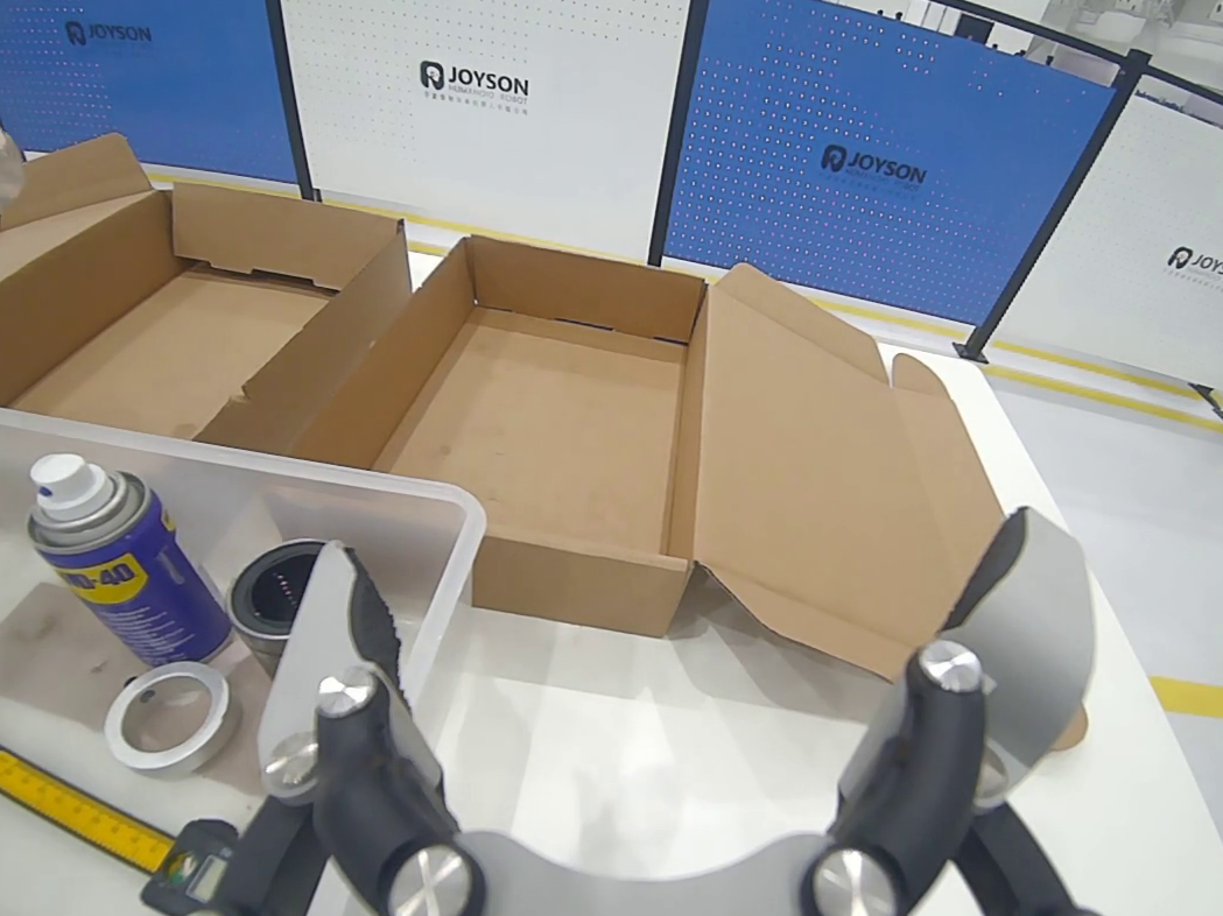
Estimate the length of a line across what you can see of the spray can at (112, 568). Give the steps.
Real span ≈ 4.4 cm
Edge pixels: (81, 597), (168, 520)
Span in the image = √((168 − 81)² + (597 − 520)²) = 116 px
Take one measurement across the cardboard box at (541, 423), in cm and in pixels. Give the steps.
Real span ≈ 52.8 cm
Edge pixels: (258, 374), (998, 503)
Span in the image = √((998 − 258)² + (503 − 374)²) = 751 px
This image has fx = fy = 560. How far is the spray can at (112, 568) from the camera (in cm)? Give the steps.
Depth = focal length × real span ÷ span in the image = 560 × 4.4 ÷ 116 = 21.2 cm
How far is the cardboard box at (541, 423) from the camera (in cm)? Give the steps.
Depth = focal length × real span ÷ span in the image = 560 × 52.8 ÷ 751 = 39.4 cm
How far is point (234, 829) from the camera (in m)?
0.214
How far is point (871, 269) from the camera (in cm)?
228.4
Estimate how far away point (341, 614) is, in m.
0.091
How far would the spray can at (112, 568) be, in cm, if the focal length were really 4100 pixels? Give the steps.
Depth = focal length × real span ÷ span in the image = 4100 × 4.4 ÷ 116 = 155.5 cm
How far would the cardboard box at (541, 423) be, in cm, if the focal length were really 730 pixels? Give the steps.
Depth = focal length × real span ÷ span in the image = 730 × 52.8 ÷ 751 = 51.3 cm
